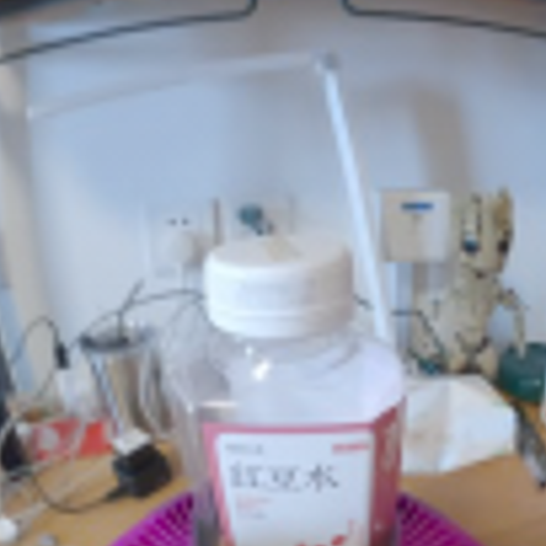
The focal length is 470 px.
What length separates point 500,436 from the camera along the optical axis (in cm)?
38.8

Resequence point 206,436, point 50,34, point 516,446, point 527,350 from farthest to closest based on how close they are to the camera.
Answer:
point 527,350 → point 50,34 → point 516,446 → point 206,436

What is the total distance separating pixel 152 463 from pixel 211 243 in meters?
0.261

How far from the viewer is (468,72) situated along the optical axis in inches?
20.54

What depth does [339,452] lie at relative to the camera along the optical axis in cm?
9.6

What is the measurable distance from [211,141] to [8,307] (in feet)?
1.147

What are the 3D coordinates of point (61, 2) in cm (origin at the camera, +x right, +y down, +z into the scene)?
(-21.0, -27.0, 37.0)

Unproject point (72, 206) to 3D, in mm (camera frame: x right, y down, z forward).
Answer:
(-246, -85, 535)

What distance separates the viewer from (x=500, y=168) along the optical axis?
557 millimetres

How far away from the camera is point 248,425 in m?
0.097

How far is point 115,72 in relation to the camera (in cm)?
49.8

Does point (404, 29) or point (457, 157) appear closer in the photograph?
point (404, 29)

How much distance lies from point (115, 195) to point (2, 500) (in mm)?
369

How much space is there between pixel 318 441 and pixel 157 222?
48.1cm

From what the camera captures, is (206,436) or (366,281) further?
(366,281)

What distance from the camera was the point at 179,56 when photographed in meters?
0.499

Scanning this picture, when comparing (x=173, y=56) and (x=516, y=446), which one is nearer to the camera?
(x=516, y=446)

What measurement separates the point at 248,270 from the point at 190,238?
0.458 metres

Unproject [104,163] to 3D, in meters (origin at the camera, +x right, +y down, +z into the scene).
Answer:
(-0.201, -0.133, 0.525)

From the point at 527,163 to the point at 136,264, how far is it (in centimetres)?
52.9

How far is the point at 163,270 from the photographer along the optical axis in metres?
0.555

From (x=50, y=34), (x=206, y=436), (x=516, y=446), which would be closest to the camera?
(x=206, y=436)

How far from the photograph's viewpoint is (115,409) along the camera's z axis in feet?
1.495
